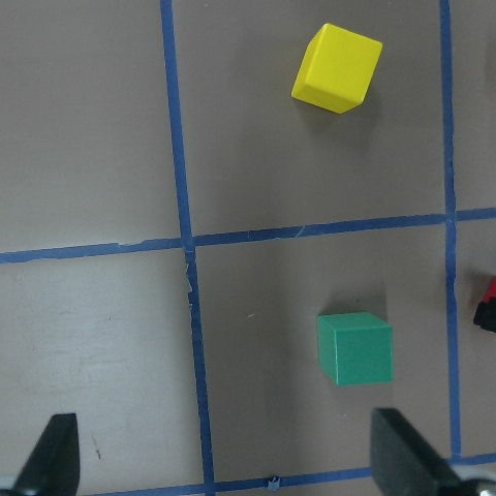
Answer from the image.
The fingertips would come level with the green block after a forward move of 23.4 centimeters.
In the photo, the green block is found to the right of the gripper.
